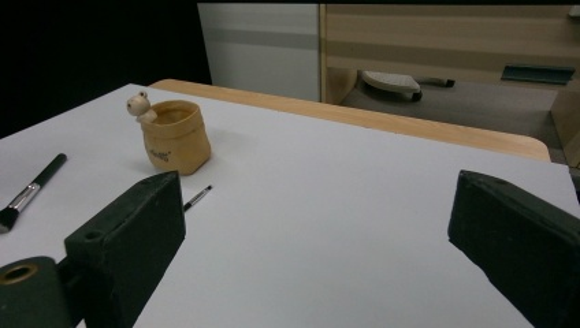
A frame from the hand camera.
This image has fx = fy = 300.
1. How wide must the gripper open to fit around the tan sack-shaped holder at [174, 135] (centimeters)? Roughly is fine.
Approx. 8 cm
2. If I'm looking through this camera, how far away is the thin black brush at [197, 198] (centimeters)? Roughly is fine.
Approx. 35 cm
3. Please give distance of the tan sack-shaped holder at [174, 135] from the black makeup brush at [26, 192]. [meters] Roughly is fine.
Approx. 0.20 m
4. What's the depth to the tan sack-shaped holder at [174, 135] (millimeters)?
Approx. 354 mm
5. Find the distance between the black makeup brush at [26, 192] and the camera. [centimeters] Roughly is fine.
Approx. 37 cm
